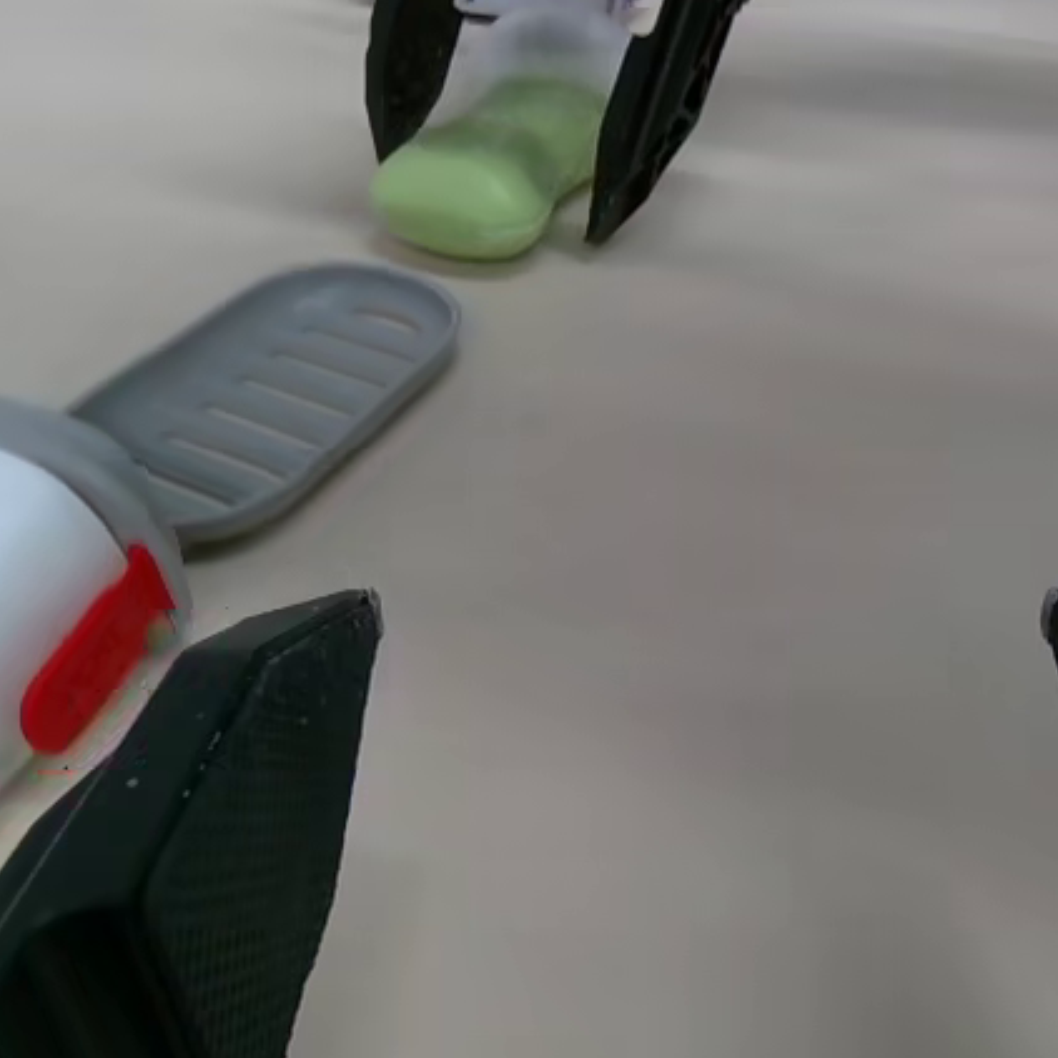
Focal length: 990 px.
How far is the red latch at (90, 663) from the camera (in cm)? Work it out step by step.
Actual size ≈ 3.0 cm
Edge pixels: (31, 743), (159, 573)
Size in pixels = √((159 - 31)² + (743 - 573)²) = 213 px
Distance = focal length × actual size / size in pixels = 990 × 3.0 / 213 = 13.9 cm
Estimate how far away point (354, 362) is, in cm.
21.7
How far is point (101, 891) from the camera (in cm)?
5.6
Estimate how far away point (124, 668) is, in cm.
15.0
